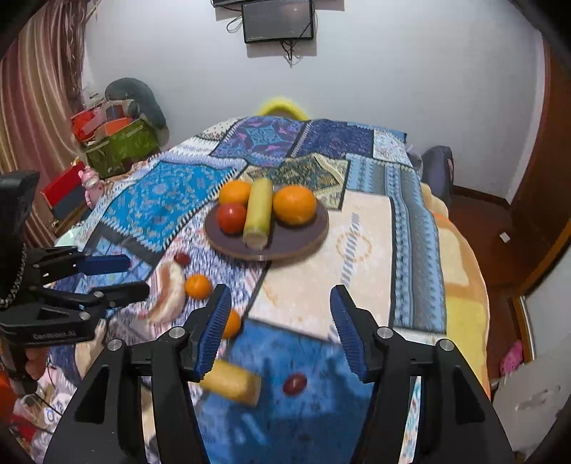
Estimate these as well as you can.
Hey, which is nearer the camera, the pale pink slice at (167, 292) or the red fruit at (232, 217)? The pale pink slice is closer.
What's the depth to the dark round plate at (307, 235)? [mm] That's 313 millimeters.
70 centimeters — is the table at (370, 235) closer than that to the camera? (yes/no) yes
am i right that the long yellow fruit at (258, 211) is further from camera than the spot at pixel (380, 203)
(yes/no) no
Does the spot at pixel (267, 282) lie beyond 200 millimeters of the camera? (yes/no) yes
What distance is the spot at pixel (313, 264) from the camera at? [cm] Roughly 29.0 centimeters from the viewpoint.
